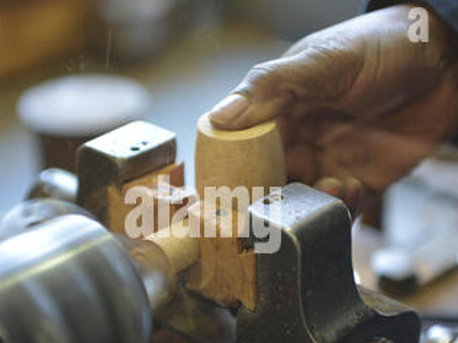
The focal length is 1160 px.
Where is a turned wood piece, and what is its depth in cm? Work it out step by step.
Pixel: (239, 158)
Opposite edges: (196, 155), (283, 161)
Apparent span = √((283 − 196)² + (161 − 155)²) = 87 px
True span ≈ 3.3 cm
Distance = focal length × true span ÷ apparent span = 1160 × 3.3 ÷ 87 = 44.0 cm
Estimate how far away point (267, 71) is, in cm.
48.0
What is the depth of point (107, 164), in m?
0.46
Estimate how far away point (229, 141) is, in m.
0.43
